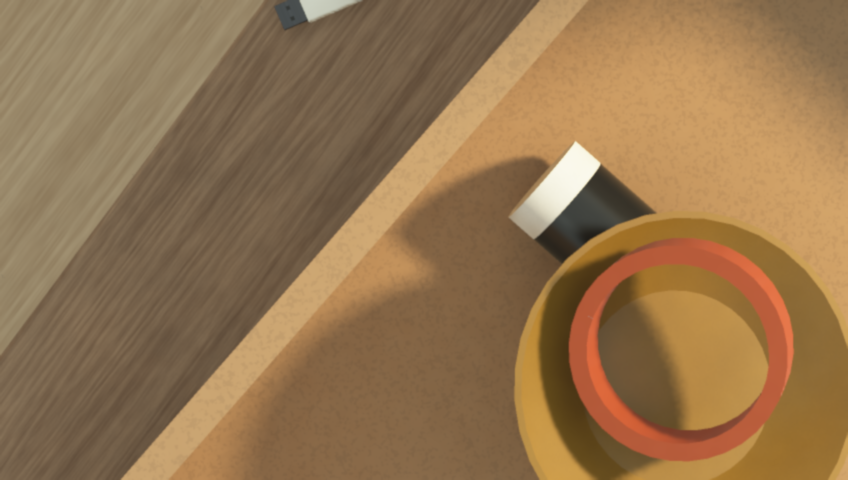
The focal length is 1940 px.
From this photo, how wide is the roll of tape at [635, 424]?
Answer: about 0.094 meters
